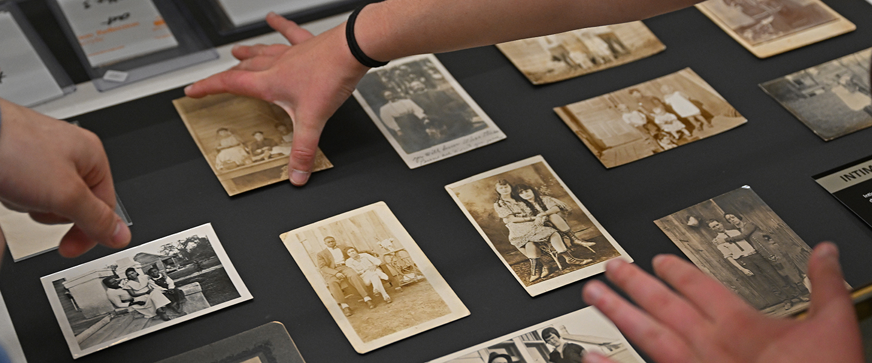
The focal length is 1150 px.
How far off is the photograph of couple seated in chairs located at (535, 223) from whoever took this picture?
1) 89.1 cm
2) 387.4 cm
3) 807.7 cm
4) 185.8 cm
1) 89.1 cm
quick q: the vintage photograph located at (144, 290) under 30 cm from the cam?
1) No
2) Yes
1) No
Can you tell how far pixel (797, 284) is from the camera?
1) 54.0 cm
2) 137.6 cm
3) 219.7 cm
4) 86.2 cm
4) 86.2 cm
Tell me how far into the scene pixel (10, 63) sits, measured from the camera.
1) 98.2 cm
2) 204.8 cm
1) 98.2 cm
how far away is the vintage photograph located at (144, 290) from the photograph of couple seated in chairs located at (535, 223)
1) 14.0 cm
2) 29.7 cm
3) 63.1 cm
2) 29.7 cm
How far is it from pixel (797, 284) over to pixel (10, 63)?
1) 43.7 cm
2) 66.8 cm
2) 66.8 cm
